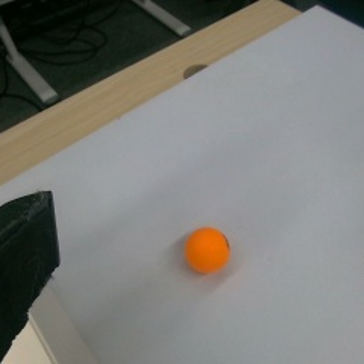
true width of the ball at (x=207, y=249) (centimeters) = 4.1
camera-to-ball at (x=207, y=249) distance (centimeters) = 28.4
